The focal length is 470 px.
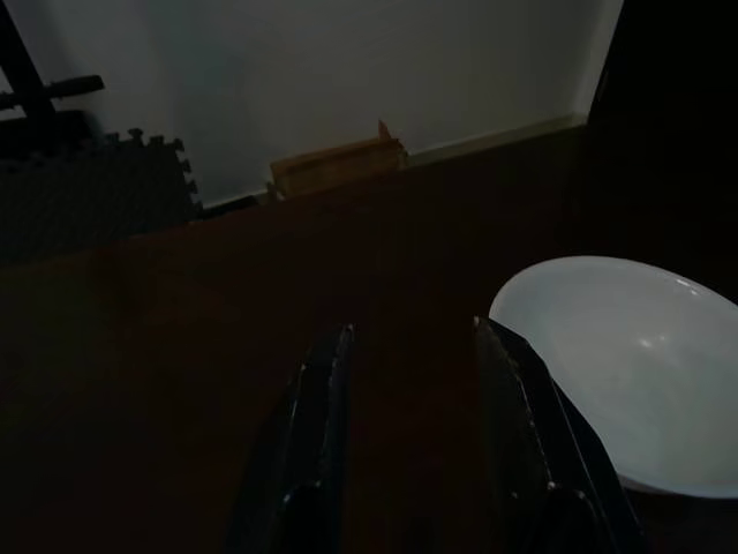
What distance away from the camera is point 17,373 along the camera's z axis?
0.968 feet

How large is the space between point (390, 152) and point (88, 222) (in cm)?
71.1

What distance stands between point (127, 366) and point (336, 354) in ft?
0.854

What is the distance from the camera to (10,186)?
34.82 inches

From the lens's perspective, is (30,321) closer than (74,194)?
Yes

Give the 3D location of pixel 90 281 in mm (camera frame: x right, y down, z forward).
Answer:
(-221, 4, 365)

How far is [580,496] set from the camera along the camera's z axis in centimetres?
6.4

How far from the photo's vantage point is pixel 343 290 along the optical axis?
0.352m

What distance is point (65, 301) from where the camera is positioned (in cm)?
34.7

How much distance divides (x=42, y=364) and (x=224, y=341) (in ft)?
0.378

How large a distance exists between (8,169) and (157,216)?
0.889 feet

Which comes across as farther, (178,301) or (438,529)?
(178,301)

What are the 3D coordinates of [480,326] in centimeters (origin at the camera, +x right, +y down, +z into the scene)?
(2.5, 1.2, 10.9)

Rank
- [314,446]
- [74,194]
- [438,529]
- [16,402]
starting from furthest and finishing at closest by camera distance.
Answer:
[74,194] > [16,402] > [438,529] > [314,446]

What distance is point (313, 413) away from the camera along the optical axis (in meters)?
0.077

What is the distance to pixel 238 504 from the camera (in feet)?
0.219

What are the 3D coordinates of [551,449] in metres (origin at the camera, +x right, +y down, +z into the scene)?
(0.027, 0.026, 0.070)

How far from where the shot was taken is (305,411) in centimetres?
7.8

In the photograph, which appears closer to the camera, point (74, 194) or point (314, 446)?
point (314, 446)

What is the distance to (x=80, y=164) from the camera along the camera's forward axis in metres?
0.911

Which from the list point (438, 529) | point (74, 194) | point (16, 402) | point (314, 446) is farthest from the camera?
point (74, 194)

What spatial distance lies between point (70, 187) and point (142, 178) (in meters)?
0.131

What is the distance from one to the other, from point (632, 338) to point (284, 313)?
22.8cm
